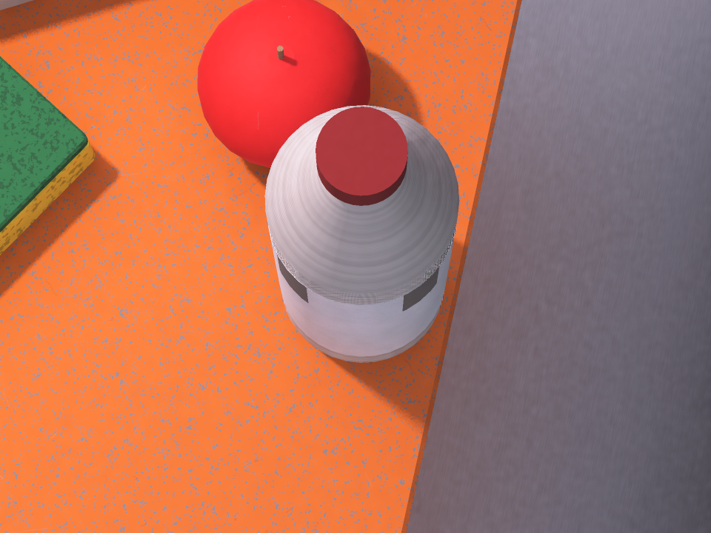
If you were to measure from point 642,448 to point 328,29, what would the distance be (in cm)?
101.3

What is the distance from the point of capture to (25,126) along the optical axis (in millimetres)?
833

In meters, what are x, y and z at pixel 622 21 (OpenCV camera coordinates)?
(0.244, -0.224, 1.842)

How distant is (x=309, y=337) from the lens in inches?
32.58

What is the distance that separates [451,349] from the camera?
1.775 metres

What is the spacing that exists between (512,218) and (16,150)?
3.314 ft

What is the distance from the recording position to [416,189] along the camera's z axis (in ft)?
2.243

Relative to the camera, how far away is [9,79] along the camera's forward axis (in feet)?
2.747

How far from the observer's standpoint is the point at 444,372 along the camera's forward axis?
5.810 ft

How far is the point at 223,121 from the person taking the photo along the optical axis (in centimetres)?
81.4

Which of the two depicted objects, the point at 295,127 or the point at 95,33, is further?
the point at 95,33

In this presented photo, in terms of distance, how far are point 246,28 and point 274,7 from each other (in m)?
0.015

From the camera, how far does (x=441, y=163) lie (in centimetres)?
70.6

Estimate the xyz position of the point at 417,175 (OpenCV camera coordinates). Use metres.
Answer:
(0.021, -0.031, 0.684)

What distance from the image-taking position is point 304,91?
80.1 cm

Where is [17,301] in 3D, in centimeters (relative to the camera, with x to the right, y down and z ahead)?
(-14.2, 1.5, 84.7)

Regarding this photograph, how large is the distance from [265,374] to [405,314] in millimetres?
101

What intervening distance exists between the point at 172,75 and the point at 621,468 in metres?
0.970

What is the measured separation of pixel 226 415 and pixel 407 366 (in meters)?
0.078
